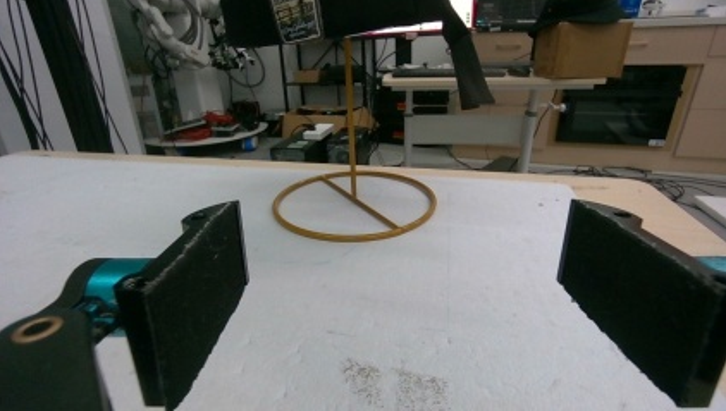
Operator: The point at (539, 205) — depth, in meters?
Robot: 0.36 m
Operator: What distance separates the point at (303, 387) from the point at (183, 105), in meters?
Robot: 3.16 m
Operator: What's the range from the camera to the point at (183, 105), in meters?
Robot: 2.89 m
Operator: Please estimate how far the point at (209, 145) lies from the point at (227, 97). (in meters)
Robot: 0.72 m
